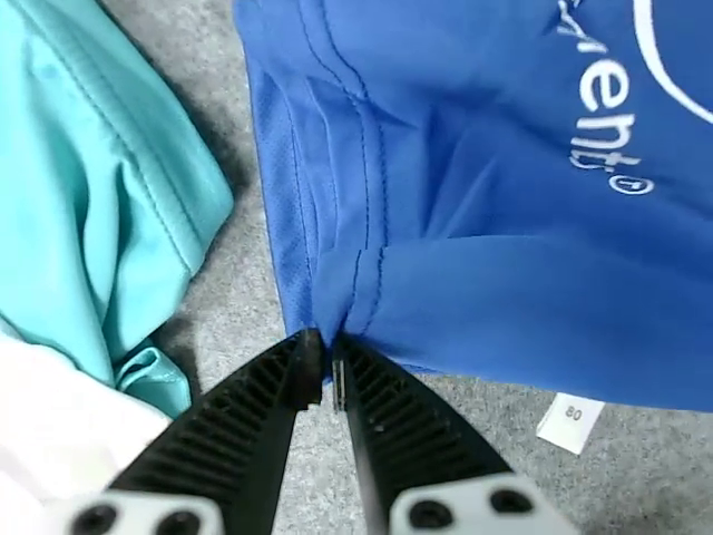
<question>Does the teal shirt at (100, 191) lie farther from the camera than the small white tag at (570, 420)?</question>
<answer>nope</answer>
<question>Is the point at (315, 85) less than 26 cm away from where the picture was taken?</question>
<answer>yep</answer>
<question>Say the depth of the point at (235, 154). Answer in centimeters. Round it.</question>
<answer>18 cm</answer>
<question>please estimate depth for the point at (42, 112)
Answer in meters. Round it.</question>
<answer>0.15 m</answer>
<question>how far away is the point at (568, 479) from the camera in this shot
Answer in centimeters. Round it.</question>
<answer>22 cm</answer>
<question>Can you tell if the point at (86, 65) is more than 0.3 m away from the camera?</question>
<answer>nope</answer>
